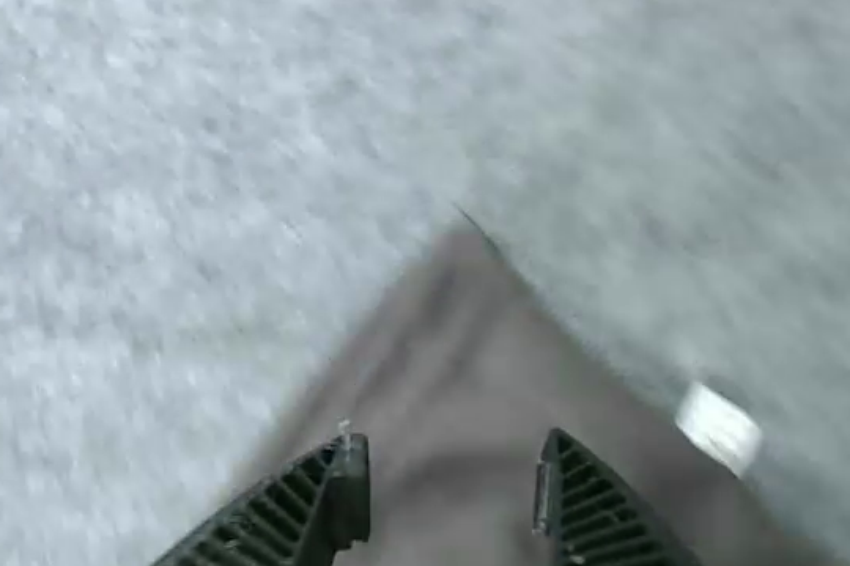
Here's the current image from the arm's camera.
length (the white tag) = 23 mm.
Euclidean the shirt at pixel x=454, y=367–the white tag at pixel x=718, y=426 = 64 mm.
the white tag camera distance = 169 mm.
